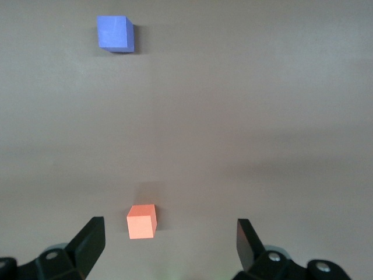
Query: gripper pushed 0.2 m where it points... still short of the orange block located at (141, 220)? (yes/no)
Result: Yes.
Query: How would you describe where the purple block located at (115, 32) is, relative to the fingers, on all three gripper axes, in meters? No need to be exact.
Result: Left: 0.14 m, then up: 0.25 m, then forward: 0.33 m.
Query: The orange block located at (141, 220) is on the left or the right of the end effector?
Result: Left.
